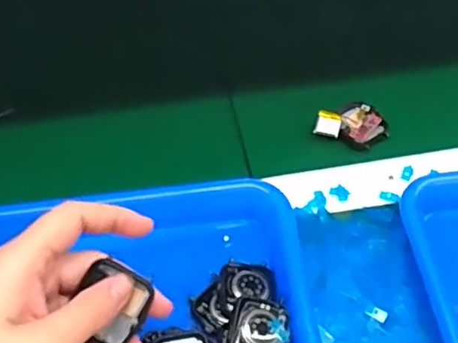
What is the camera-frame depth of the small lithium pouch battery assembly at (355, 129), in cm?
49.8
